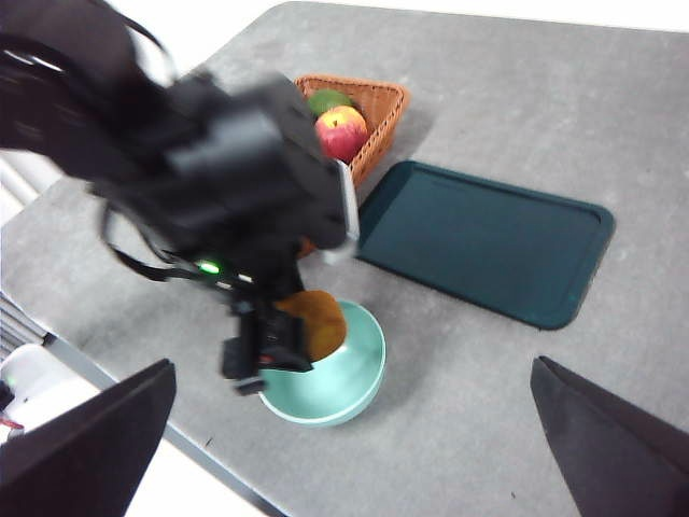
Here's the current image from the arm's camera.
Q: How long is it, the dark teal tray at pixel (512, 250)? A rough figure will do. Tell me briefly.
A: It measures roughly 27 centimeters.
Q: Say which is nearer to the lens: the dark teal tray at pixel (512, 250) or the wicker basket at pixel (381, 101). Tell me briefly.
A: Pretty sure it's the dark teal tray.
